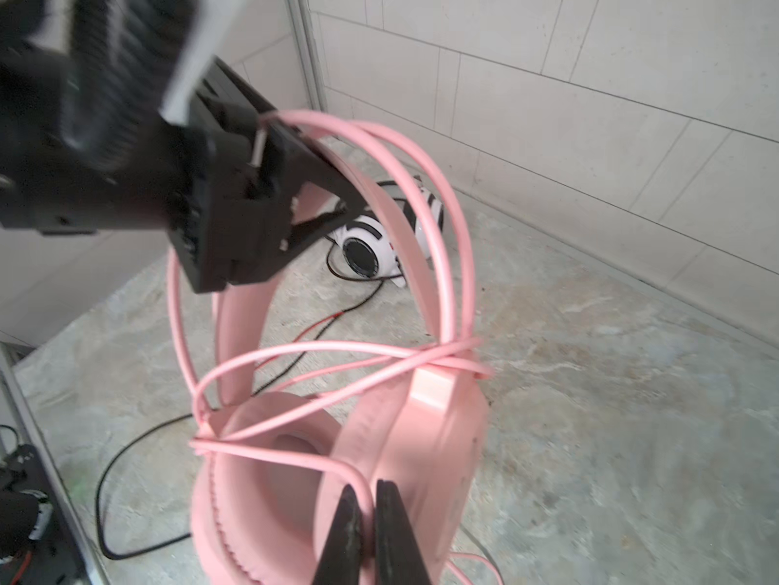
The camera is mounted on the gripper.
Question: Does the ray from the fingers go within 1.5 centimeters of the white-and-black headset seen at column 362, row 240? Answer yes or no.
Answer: no

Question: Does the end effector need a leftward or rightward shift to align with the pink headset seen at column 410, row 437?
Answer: right

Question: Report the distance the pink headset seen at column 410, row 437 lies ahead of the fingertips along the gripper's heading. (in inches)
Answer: about 0.8 inches

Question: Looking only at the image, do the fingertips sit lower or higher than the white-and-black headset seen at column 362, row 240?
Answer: lower

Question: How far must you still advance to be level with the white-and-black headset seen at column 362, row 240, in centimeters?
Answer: about 39.8 centimeters

